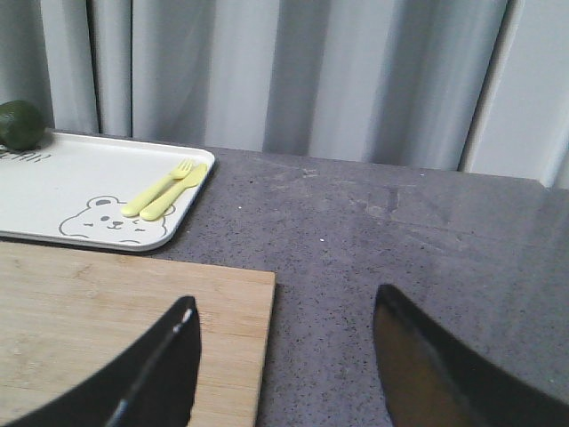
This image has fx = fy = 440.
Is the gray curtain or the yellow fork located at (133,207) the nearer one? the yellow fork
